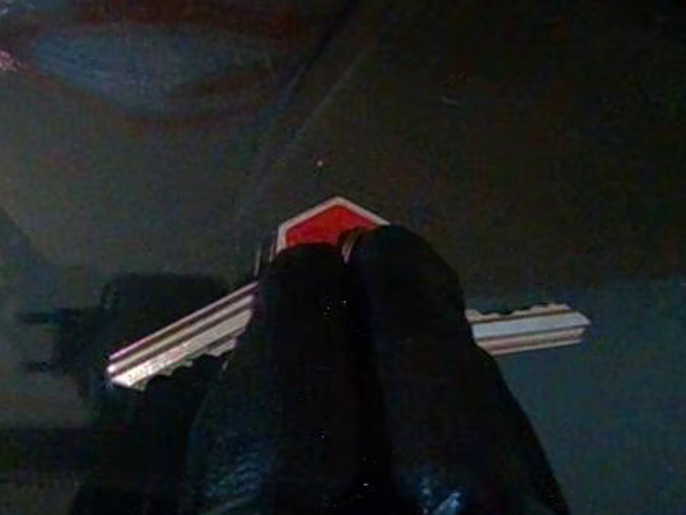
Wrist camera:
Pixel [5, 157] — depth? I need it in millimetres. Estimated at 112mm.
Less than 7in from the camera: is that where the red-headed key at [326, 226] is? yes
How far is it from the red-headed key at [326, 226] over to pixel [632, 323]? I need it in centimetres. Straight line: 7.0cm.
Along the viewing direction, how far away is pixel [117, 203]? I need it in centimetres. That's 11.6cm.
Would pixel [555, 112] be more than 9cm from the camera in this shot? yes
